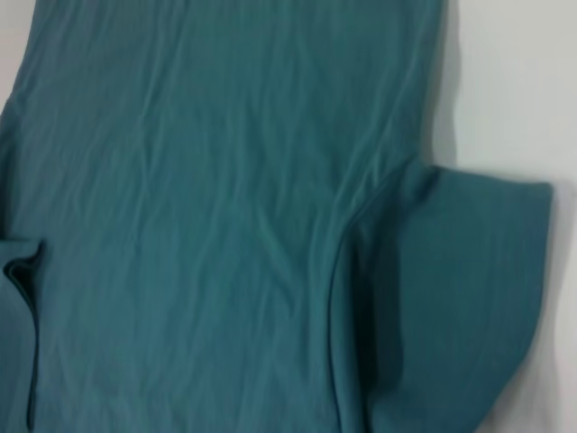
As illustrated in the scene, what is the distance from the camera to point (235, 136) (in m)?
0.37

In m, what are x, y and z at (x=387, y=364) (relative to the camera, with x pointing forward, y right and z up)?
(0.256, 0.043, -0.068)

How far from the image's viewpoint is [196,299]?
0.35m

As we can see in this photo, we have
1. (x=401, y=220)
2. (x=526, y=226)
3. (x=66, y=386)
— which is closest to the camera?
(x=526, y=226)

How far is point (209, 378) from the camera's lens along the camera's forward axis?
322 millimetres

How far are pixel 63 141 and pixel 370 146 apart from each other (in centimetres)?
34.6

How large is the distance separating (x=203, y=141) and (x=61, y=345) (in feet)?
0.64

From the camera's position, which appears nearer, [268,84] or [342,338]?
[342,338]

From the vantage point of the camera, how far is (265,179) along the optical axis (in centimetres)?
34.2

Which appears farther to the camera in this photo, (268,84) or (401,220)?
(268,84)

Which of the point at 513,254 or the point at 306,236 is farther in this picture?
the point at 306,236

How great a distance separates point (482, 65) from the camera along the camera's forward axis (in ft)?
0.89

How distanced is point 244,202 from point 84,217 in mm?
184

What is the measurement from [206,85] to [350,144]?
0.15 m

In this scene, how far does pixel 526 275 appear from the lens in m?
0.23

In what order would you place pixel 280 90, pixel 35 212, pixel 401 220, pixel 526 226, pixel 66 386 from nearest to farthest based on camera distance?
1. pixel 526 226
2. pixel 401 220
3. pixel 280 90
4. pixel 66 386
5. pixel 35 212

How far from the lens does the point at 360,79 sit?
31.7cm

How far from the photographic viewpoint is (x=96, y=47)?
535 millimetres

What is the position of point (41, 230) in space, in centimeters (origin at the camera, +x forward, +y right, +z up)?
(50.0, -22.9, -1.1)

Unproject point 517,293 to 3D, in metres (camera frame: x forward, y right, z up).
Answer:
(0.231, 0.094, -0.031)

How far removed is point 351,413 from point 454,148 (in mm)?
136

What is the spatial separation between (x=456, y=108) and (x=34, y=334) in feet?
1.24

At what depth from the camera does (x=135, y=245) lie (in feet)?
1.33
